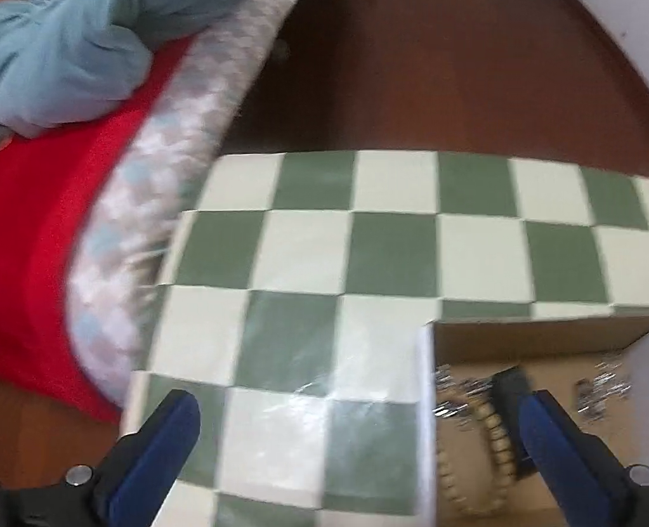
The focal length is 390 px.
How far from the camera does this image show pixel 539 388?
241 mm

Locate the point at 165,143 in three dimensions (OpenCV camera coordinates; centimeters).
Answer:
(-19.3, -14.4, 42.5)

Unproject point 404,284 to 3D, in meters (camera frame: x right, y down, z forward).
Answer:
(0.062, 0.016, 0.300)

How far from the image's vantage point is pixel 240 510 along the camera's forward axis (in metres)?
0.231

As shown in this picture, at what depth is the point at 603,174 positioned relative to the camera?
32.6 centimetres

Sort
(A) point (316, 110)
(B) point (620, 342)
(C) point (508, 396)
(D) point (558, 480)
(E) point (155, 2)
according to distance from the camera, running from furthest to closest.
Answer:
(A) point (316, 110) > (E) point (155, 2) > (B) point (620, 342) > (C) point (508, 396) > (D) point (558, 480)

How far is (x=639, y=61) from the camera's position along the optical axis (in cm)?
95.6

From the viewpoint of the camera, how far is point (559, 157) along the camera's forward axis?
0.906 meters

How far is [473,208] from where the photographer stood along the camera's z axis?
0.325m

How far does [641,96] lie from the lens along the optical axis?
0.977 meters

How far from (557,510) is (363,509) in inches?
5.30

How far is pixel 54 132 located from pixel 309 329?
0.444 meters

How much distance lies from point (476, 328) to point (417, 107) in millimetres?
998

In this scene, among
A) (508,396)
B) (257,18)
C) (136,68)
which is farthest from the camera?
(257,18)

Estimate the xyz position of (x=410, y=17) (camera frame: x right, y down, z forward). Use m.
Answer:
(0.337, -1.039, 1.370)

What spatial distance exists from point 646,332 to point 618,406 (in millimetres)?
62

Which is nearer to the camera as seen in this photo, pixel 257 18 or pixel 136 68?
pixel 136 68

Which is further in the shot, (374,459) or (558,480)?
(374,459)

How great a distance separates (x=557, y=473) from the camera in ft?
0.250

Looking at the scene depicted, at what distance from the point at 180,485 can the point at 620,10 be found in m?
1.936

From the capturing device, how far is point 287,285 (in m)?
0.314

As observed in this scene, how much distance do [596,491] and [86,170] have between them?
0.473 meters

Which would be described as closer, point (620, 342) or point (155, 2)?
point (620, 342)
